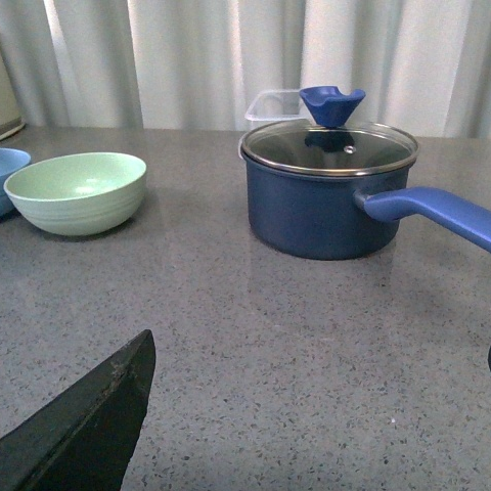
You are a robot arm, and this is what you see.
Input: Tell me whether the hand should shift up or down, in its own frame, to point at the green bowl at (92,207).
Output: down
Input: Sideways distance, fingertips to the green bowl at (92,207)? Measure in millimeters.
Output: left 187
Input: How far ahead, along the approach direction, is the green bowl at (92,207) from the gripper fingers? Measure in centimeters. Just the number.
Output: 27.6
